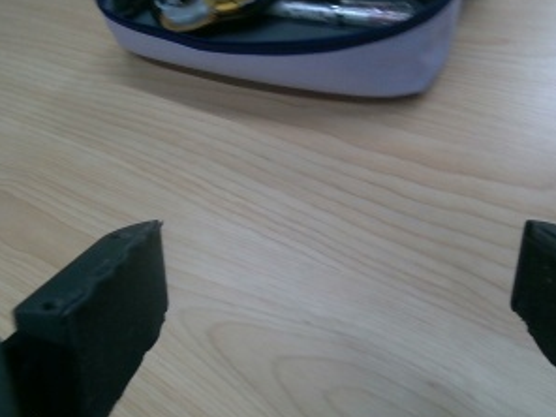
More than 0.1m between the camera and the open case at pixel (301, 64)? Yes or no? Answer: Yes.
